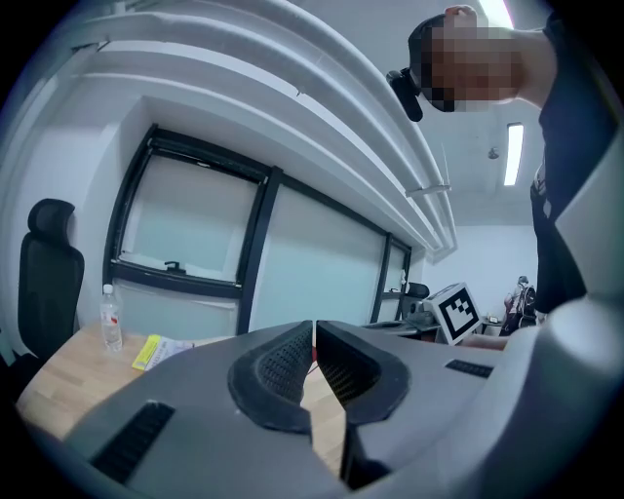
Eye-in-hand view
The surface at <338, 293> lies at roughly 156 cm from the camera.
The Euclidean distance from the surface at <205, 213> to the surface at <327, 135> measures 97 cm.
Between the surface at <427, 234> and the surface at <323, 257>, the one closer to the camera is the surface at <323, 257>.
